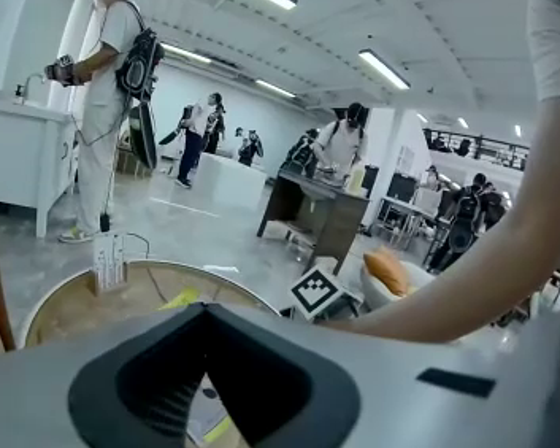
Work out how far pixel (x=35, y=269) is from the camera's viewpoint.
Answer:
82 cm
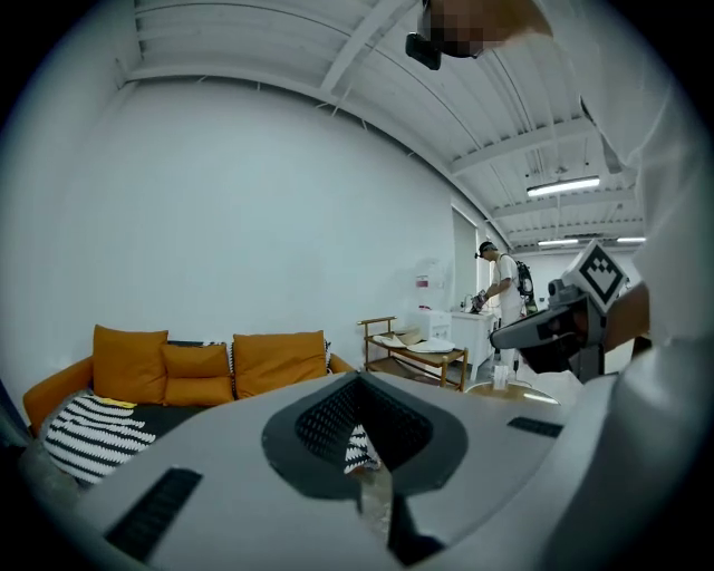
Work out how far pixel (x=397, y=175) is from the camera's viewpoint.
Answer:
168 cm
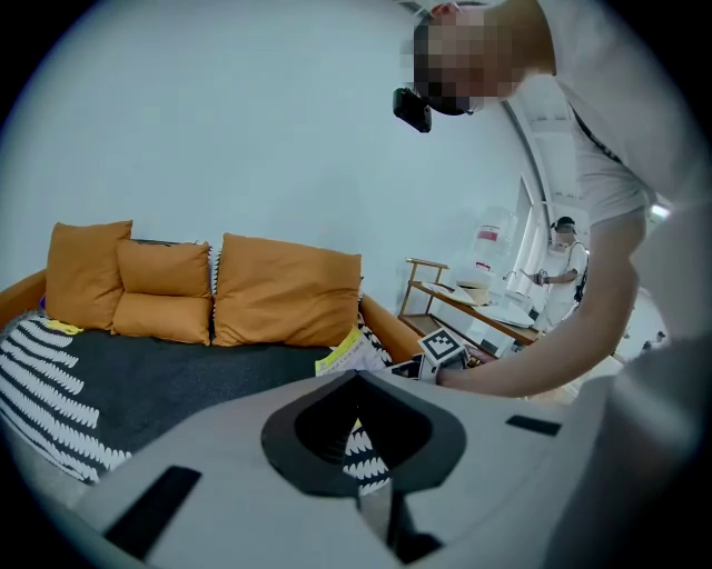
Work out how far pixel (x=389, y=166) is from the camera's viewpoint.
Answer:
74 cm
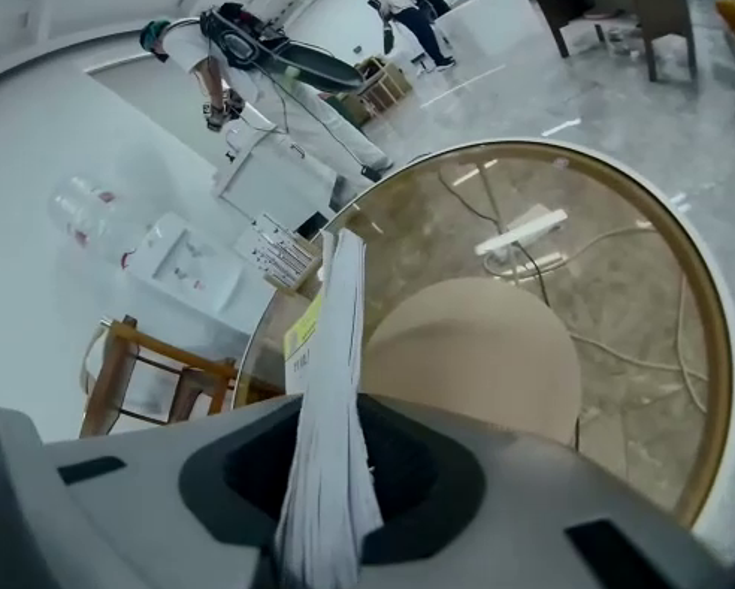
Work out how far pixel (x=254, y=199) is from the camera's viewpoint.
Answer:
134 cm
